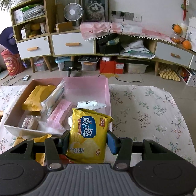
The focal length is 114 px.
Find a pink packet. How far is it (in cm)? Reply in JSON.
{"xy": [59, 115], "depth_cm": 24.9}
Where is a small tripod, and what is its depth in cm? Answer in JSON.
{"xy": [69, 69], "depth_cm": 92.0}
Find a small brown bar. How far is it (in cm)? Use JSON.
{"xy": [29, 123], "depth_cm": 24.4}
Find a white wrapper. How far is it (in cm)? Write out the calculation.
Location: (91, 104)
Opposite edges: (77, 105), (106, 105)
Size in pixels = 106 - 77 = 29 px
Real size ~ 6.4 cm
Distance from the camera = focal length * real size / size in pixels = 114 * 6.4 / 29 = 25.2 cm
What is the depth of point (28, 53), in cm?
89.8
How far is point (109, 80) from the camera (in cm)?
94.9
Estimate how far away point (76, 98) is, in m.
0.333
